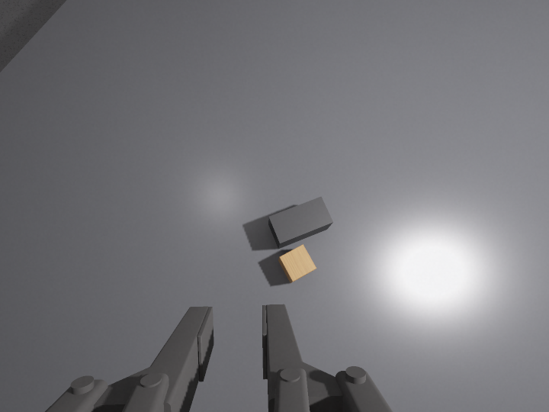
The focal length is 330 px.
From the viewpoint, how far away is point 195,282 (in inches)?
14.68

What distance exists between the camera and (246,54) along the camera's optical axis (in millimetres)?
463

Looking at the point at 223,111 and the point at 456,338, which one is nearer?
the point at 456,338

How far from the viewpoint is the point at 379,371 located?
0.35m

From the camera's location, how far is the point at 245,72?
0.46 meters

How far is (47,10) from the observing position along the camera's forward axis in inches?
52.35

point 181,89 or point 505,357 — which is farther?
point 181,89

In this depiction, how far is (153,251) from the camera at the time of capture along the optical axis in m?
0.38

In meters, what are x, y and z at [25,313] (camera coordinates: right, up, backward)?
(-0.269, -0.117, -0.358)

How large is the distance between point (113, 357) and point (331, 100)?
0.40 metres

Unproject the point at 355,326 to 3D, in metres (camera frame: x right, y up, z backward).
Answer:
(0.090, -0.132, -0.365)

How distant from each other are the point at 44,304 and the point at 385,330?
0.38 meters

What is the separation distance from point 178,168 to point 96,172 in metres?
0.10

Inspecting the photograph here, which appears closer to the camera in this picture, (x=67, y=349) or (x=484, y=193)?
(x=67, y=349)

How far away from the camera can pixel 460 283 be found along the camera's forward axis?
0.38 m

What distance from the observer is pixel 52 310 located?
360 millimetres

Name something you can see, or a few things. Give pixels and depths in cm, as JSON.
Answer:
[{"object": "cube", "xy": [296, 263], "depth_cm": 35.3}, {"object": "block", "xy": [300, 222], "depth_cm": 35.8}]

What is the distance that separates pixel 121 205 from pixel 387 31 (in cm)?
43.9
